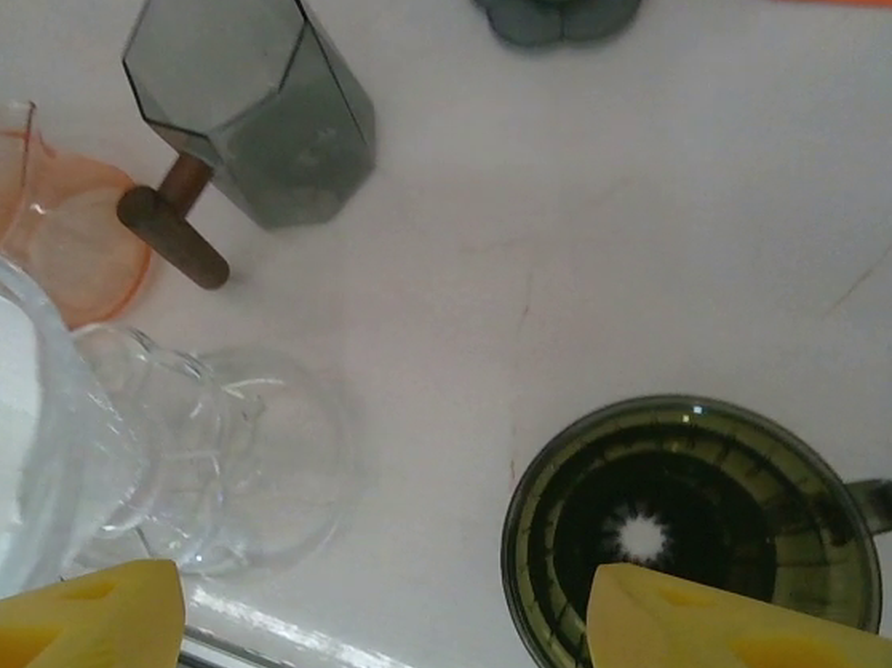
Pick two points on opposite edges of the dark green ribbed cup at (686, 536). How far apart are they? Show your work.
True span ≈ 10.6 cm
Edge pixels: (505, 597), (844, 484)
Apparent span = sqrt((844 - 505)^2 + (597 - 484)^2) = 357 px
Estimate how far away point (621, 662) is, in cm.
8.3
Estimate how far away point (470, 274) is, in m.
0.307
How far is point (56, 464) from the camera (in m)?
0.144
